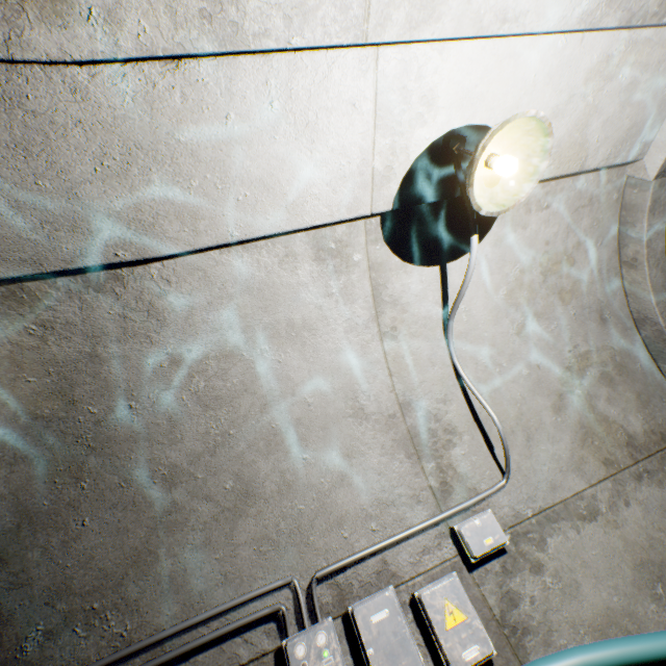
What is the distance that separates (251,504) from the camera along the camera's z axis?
2211mm

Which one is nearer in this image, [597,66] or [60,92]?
[60,92]

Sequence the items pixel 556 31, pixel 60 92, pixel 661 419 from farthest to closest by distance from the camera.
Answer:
pixel 661 419, pixel 556 31, pixel 60 92

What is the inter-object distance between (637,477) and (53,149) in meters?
4.16

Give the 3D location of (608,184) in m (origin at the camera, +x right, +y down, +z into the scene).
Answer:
(2.37, -1.27, 2.86)

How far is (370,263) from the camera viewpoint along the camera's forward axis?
7.82 feet

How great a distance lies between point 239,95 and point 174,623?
2822 mm

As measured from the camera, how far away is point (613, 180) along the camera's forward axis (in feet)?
9.39

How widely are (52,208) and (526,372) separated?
332cm

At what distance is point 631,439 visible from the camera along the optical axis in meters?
2.74

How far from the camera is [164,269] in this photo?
6.38ft

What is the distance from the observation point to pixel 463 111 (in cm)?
192

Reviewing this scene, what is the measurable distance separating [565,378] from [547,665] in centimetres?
197

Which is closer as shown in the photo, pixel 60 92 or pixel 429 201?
pixel 60 92

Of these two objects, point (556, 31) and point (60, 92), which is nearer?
point (60, 92)

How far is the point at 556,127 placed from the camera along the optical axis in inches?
87.5

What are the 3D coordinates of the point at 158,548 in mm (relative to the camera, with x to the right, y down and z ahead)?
(-1065, 1320, 2035)

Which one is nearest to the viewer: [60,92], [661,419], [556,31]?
[60,92]

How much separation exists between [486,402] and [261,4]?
8.54 ft

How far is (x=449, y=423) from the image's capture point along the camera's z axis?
2596 mm

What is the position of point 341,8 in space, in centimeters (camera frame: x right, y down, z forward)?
(4, -147, 151)

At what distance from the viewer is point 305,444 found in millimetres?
2357

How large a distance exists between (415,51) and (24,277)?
2291mm
